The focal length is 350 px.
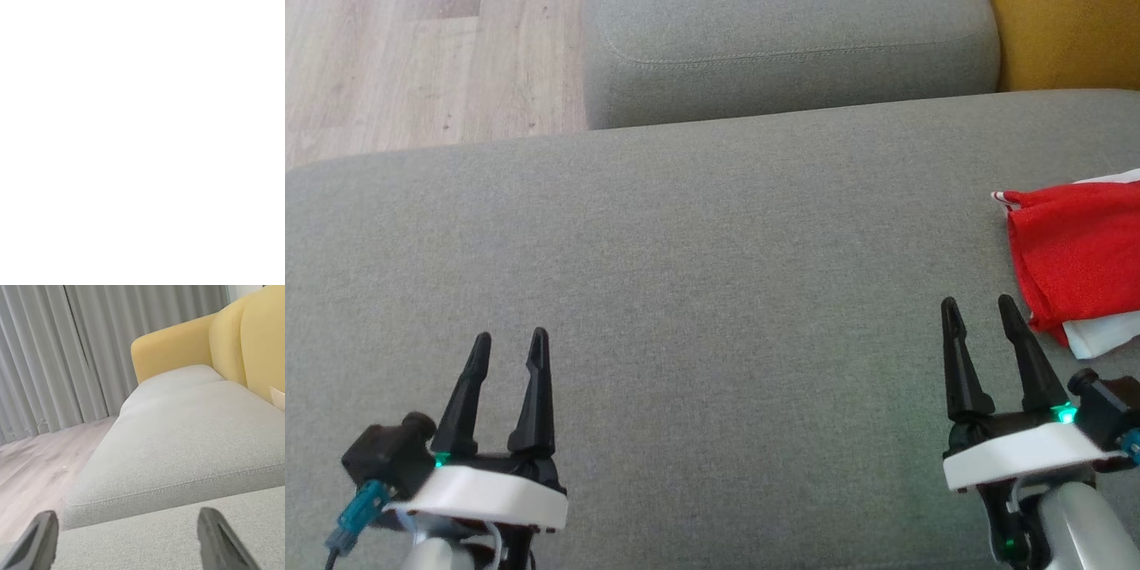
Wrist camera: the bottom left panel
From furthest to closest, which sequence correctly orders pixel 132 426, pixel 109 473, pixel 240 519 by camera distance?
pixel 132 426 → pixel 109 473 → pixel 240 519

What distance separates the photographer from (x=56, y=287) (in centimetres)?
374.0

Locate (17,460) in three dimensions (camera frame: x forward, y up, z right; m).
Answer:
(2.953, -0.284, -1.081)

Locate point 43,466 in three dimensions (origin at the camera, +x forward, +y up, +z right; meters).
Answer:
(2.551, -0.283, -0.738)

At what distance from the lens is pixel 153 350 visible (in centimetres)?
297.0

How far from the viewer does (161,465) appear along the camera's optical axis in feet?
2.337

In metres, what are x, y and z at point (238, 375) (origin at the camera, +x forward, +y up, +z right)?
(1.747, 0.238, 0.454)

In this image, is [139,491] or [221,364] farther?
[221,364]

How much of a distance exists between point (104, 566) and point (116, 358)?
362.0 cm

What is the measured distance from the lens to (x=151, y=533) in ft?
1.299

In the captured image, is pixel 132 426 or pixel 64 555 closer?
pixel 64 555

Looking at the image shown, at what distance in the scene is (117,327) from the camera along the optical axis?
3787 mm

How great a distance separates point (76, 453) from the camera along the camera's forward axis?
8.607 feet

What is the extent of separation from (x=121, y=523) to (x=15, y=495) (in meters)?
1.731

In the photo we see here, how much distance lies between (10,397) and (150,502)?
372.7cm

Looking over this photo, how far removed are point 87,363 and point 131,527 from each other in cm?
358.5

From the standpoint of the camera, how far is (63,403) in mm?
3985

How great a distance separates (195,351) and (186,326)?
0.676 ft

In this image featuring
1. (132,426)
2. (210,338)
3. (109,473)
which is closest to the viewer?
(109,473)

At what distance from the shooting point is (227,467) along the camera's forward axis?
65.3 cm

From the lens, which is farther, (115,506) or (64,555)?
(115,506)

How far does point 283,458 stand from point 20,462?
2571mm

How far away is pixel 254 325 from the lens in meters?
1.321
